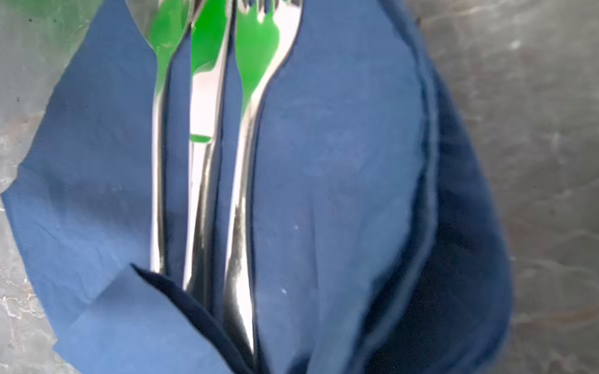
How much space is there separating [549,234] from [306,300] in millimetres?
59

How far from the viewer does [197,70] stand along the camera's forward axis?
0.111 meters

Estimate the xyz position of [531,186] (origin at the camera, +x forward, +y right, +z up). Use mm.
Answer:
(71, 48, 0)

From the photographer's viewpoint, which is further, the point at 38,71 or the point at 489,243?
the point at 38,71

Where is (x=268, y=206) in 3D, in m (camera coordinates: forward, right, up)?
(0.099, -0.009, -0.006)

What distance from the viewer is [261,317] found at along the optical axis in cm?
10.0

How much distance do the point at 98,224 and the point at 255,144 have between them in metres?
0.089

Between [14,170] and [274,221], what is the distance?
17.8 centimetres

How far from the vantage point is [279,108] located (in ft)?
0.317

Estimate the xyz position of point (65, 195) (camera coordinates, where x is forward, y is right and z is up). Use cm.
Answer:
(15.6, -10.9, -0.4)

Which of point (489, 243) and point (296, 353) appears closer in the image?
point (489, 243)

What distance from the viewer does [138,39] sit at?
0.126 m

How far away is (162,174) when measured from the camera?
123 millimetres

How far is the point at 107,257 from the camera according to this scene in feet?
0.463

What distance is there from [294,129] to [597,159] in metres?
0.066

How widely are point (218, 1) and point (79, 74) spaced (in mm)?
86

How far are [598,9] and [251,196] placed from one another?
87mm

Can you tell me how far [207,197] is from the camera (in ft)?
0.362

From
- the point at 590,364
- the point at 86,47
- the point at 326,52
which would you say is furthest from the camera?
the point at 86,47

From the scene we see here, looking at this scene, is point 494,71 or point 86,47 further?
point 86,47

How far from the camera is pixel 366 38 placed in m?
0.085

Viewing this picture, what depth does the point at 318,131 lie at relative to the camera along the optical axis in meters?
0.091

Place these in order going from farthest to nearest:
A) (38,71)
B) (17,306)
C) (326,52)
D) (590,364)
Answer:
1. (17,306)
2. (38,71)
3. (326,52)
4. (590,364)
